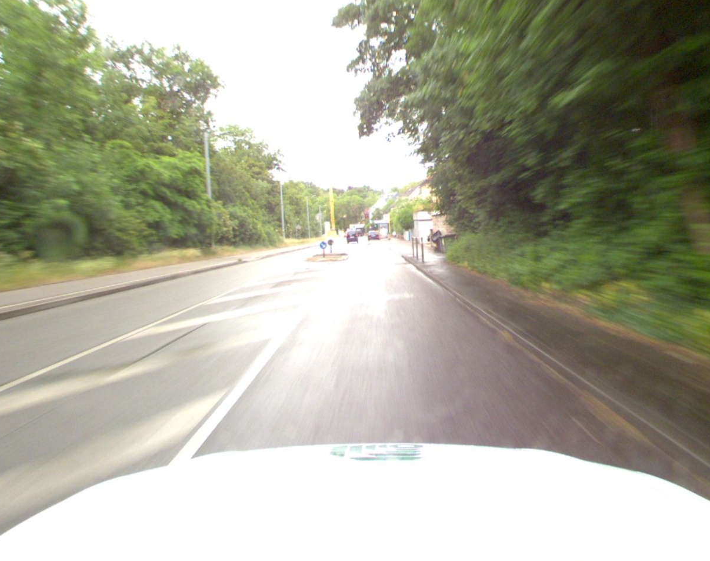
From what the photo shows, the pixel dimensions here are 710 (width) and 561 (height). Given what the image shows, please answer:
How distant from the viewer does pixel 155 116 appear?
50512mm

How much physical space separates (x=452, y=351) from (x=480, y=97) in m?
5.49

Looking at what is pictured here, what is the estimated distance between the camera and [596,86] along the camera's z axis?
6.59 metres

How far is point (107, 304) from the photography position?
1310 centimetres

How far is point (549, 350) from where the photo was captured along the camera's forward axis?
21.7ft

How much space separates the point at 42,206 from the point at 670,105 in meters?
20.3

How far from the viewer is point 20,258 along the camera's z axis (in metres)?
19.3

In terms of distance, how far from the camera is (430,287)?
15.1 meters

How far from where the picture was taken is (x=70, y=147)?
93.3 ft

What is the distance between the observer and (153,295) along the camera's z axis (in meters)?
14.9

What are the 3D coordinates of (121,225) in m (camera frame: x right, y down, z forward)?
(-10.68, -2.57, 26.32)

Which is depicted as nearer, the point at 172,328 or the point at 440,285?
the point at 172,328

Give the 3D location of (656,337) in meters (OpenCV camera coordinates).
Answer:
(3.49, 0.63, 6.58)

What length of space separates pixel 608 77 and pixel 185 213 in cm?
3096

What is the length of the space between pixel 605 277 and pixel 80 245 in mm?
22087

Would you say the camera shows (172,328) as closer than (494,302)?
Yes

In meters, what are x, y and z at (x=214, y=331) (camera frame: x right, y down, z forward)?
(-2.19, 0.76, 9.11)

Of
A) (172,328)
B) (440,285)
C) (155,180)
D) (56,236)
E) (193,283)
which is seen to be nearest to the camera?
(172,328)

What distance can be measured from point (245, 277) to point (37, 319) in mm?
9360

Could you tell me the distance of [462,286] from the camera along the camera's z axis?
14000 mm

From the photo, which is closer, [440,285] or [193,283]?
[440,285]

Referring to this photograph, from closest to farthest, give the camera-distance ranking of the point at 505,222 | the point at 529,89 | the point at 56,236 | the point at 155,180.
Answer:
1. the point at 529,89
2. the point at 505,222
3. the point at 56,236
4. the point at 155,180

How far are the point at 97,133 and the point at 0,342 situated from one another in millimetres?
29635
